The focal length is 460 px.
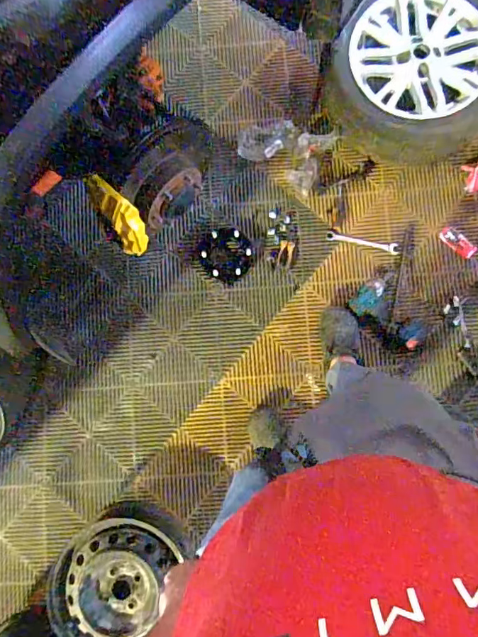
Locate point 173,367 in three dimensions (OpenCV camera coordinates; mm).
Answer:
(-206, 153, 1440)

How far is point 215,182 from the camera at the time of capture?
1.529m

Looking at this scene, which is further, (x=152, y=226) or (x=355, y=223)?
(x=355, y=223)

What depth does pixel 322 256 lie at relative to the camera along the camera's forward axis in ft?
4.805

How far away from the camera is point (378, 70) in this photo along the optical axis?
139.2 centimetres

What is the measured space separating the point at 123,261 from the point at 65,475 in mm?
684

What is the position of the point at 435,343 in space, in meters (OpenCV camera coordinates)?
(0.623, 0.080, 1.455)

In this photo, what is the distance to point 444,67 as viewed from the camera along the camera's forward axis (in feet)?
4.511

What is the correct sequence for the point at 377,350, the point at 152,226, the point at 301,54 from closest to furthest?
the point at 152,226, the point at 377,350, the point at 301,54

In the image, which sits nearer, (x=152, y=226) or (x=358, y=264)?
(x=152, y=226)

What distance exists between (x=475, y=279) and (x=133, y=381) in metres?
1.117

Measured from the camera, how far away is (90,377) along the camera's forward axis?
1438 mm

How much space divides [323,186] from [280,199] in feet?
0.471

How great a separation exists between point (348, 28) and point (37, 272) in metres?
1.211

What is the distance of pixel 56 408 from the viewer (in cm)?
141.4

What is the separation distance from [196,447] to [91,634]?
1.796 feet

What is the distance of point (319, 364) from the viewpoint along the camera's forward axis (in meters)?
1.415

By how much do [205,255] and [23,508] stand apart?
0.947 meters

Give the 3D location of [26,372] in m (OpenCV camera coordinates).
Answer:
(-0.648, 0.166, 1.397)

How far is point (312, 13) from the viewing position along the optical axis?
57.71 inches

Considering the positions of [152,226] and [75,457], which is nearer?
[152,226]

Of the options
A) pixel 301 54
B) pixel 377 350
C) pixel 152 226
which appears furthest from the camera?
pixel 301 54

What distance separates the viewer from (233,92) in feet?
5.184
